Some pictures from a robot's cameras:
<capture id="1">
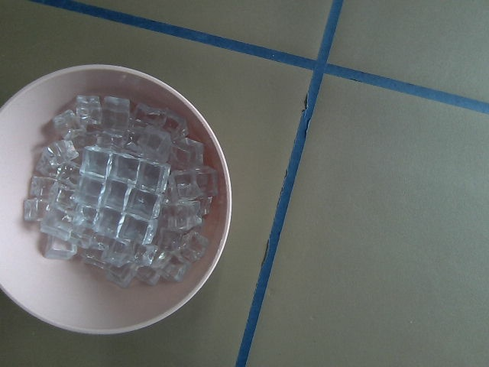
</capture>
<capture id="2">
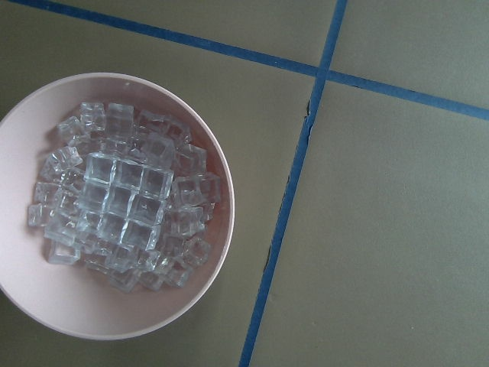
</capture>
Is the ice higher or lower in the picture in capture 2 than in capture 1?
Lower
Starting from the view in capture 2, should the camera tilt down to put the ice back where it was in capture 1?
Yes
